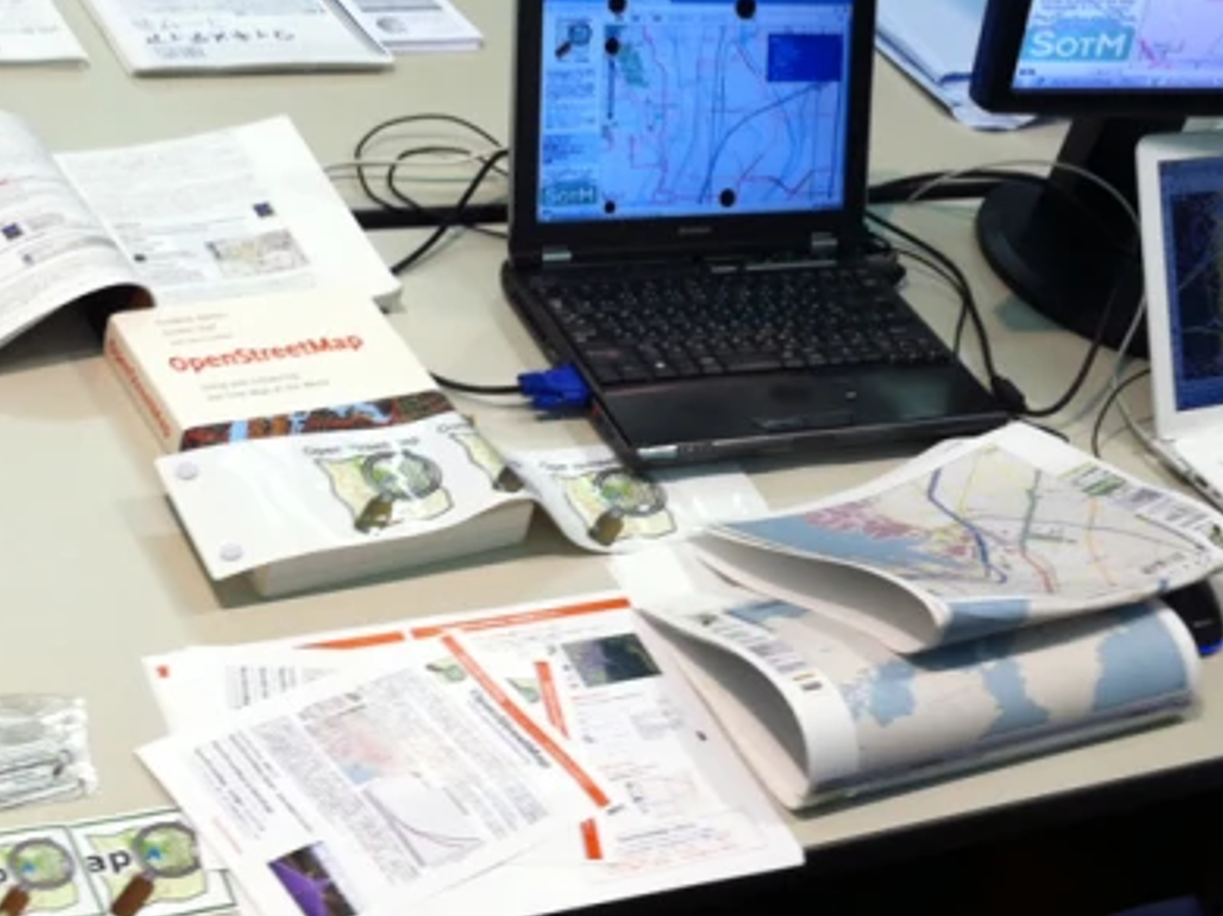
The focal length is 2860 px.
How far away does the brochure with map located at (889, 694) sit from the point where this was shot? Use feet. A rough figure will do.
~6 feet
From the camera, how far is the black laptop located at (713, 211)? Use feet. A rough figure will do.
~7 feet
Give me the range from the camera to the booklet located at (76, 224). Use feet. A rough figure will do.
~7 feet
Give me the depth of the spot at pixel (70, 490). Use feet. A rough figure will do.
~6 feet
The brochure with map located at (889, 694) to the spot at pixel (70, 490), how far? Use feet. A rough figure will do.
~2 feet
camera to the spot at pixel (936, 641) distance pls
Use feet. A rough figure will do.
~6 feet
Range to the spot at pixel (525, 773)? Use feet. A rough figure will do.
~6 feet
